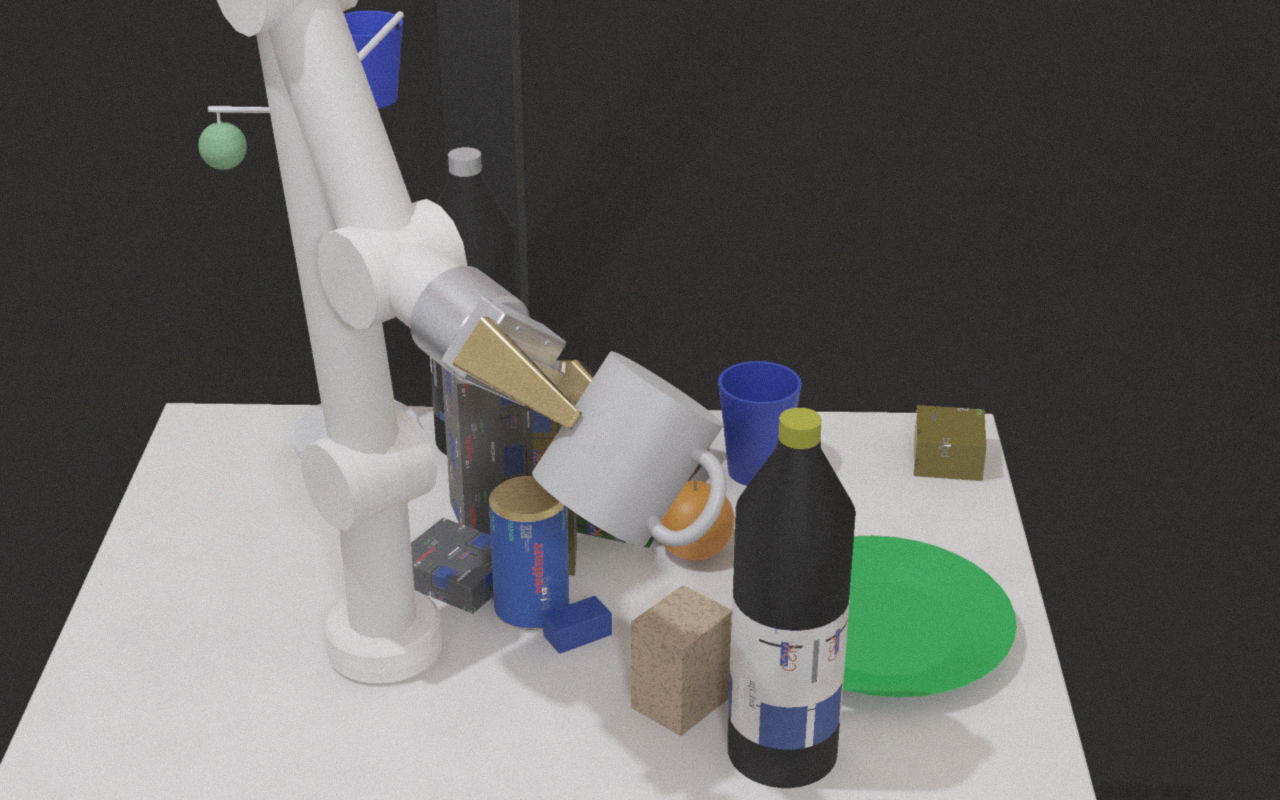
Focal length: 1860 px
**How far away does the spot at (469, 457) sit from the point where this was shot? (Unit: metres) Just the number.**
1.68

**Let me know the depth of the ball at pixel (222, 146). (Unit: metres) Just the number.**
1.67

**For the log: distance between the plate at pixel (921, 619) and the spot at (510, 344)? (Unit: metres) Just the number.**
0.58

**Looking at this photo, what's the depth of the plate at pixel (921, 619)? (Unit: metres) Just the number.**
1.62

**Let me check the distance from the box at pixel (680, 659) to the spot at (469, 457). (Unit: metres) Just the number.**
0.33

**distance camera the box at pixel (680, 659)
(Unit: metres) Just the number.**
1.45

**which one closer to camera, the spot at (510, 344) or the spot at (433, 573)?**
spot at (510, 344)

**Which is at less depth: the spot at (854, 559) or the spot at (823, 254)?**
spot at (854, 559)

